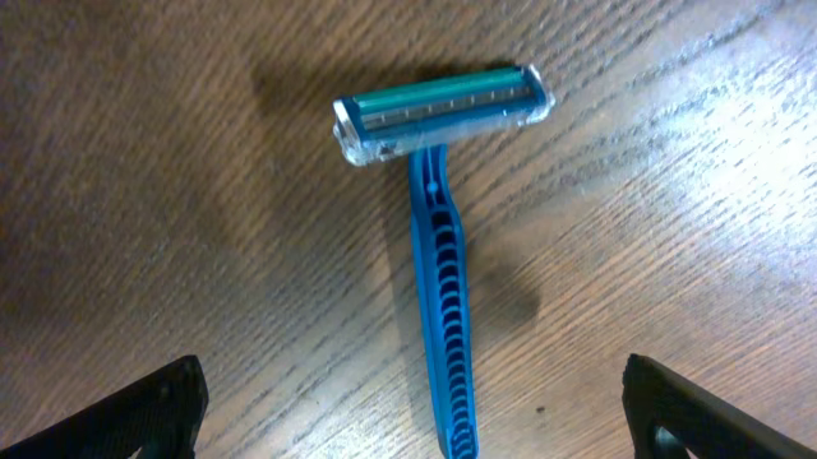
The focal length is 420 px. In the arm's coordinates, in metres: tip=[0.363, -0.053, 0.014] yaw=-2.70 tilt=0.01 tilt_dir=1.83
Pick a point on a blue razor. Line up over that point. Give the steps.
Blue razor: at (404, 120)
Going straight down, the gripper lands at: (404, 317)
Offset right in the image ≈ 0.000 m
Offset up in the image ≈ 0.059 m
Image right, in the arm's axes = (cos(yaw), sin(yaw)) = (cos(-2.70), sin(-2.70)) = (-0.904, -0.427)
Image up, in the arm's axes = (-sin(yaw), cos(yaw)) = (0.427, -0.904)
Move = offset right × image right + offset up × image up = 0.000 × (-0.904, -0.427) + 0.059 × (0.427, -0.904) = (0.025, -0.053) m
New position = tip + move = (0.363, -0.053) + (0.025, -0.053) = (0.388, -0.106) m
Distance to move = √(0.025² + (-0.053)²) = 0.059 m
Lined up before the move (within 0.02 m)? 0.059 ≥ 0.02, so no
